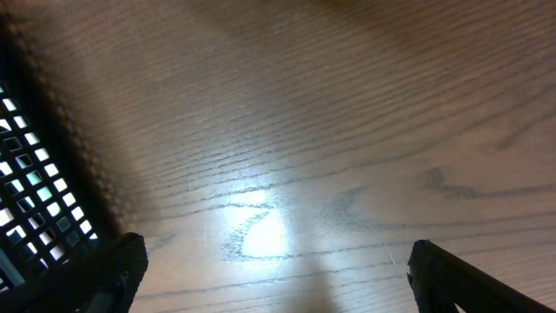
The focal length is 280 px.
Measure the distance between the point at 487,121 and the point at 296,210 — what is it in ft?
0.498

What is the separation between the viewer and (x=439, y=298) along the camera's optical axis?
0.081 meters

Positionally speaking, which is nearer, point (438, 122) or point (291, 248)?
point (438, 122)

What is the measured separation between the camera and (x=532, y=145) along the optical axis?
0.200 meters

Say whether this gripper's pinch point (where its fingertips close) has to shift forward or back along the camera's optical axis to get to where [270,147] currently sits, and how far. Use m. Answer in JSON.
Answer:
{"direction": "forward", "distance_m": 0.116}

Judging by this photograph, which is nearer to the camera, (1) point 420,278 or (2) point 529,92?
(1) point 420,278

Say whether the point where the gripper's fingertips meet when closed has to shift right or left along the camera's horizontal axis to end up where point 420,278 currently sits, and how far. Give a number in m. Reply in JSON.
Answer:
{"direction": "right", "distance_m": 0.046}

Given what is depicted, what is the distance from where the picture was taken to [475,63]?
7.26 inches

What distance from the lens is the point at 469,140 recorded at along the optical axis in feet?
0.660

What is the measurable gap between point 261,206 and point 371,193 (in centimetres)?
8.6

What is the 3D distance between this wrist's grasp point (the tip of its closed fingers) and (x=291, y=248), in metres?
0.151

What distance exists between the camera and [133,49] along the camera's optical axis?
0.633 feet

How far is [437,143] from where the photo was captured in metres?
0.203

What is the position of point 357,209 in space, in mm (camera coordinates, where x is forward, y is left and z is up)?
(224, -65, -43)

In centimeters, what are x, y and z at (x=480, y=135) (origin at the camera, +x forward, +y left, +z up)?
(19.9, -14.7, 1.4)

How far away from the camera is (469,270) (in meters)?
0.071

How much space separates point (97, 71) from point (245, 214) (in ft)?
0.497

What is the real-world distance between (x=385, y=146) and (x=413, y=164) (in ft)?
0.088

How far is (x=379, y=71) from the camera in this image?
0.621 feet

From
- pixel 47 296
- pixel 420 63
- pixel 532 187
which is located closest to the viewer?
pixel 47 296

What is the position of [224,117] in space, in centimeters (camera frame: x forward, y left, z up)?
(20.5, 3.7, 2.7)

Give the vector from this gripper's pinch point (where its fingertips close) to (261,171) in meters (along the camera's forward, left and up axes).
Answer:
(0.123, 0.010, 0.022)

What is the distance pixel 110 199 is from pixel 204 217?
3.12 inches

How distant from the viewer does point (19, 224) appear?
164 mm

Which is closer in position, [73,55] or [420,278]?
[420,278]

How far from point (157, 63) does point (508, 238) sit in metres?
0.301

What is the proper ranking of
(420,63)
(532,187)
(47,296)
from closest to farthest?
(47,296), (420,63), (532,187)
